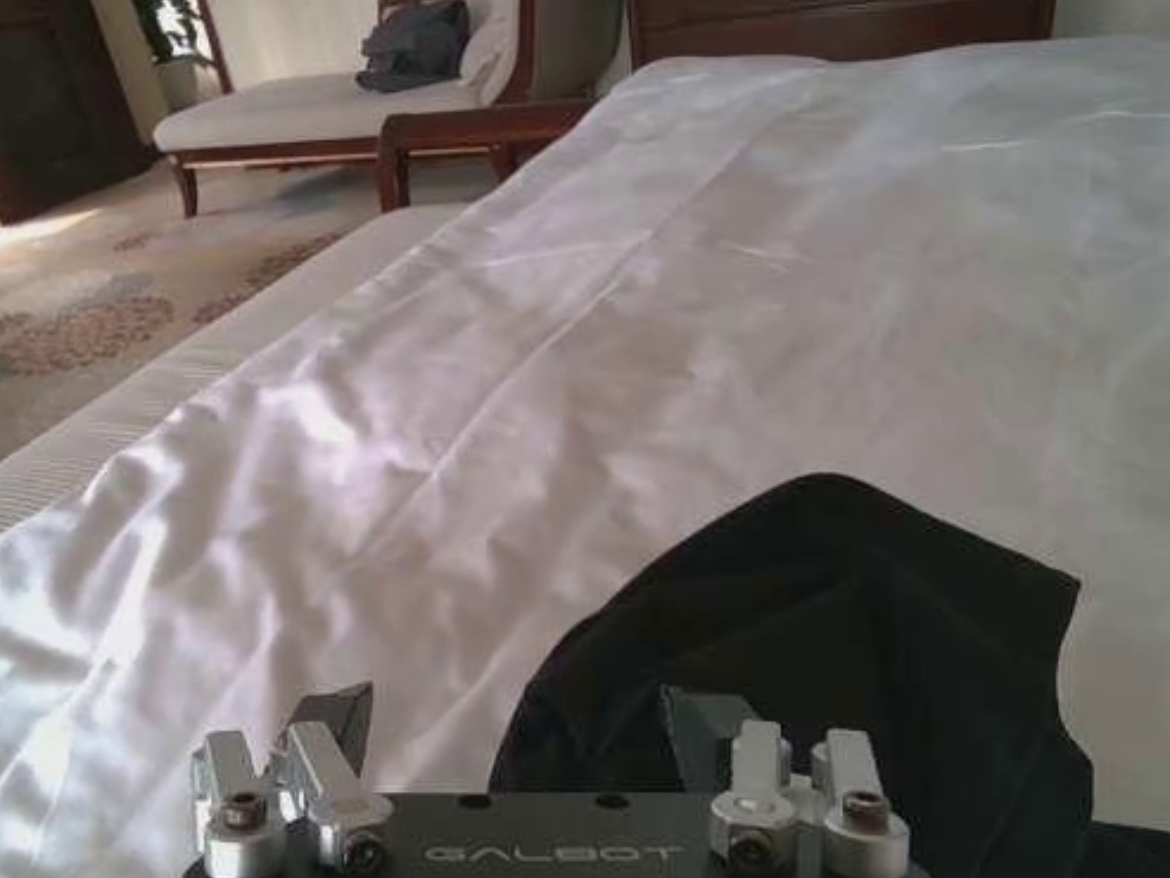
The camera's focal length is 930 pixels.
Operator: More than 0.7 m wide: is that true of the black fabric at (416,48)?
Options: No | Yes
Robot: No
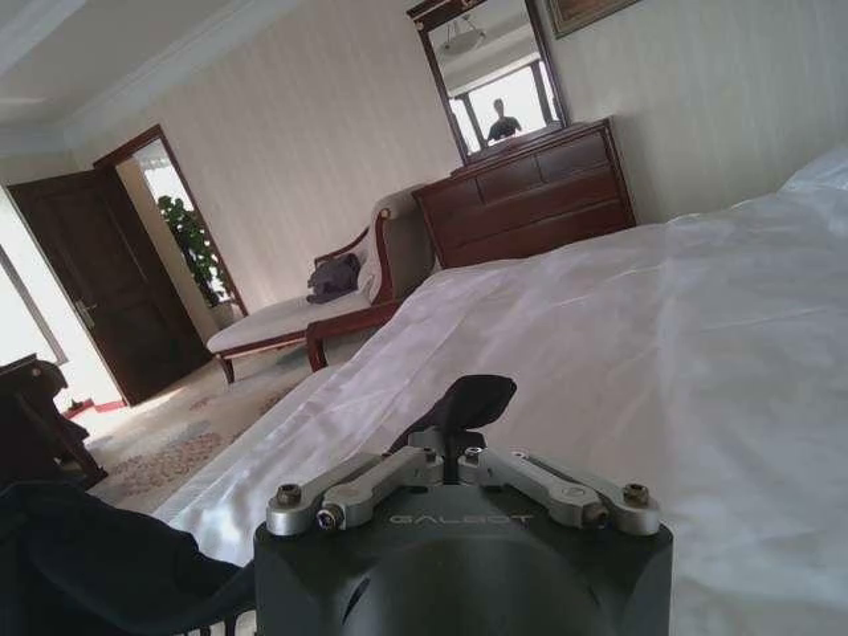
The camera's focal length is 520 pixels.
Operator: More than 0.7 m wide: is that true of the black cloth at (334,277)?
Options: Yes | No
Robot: No
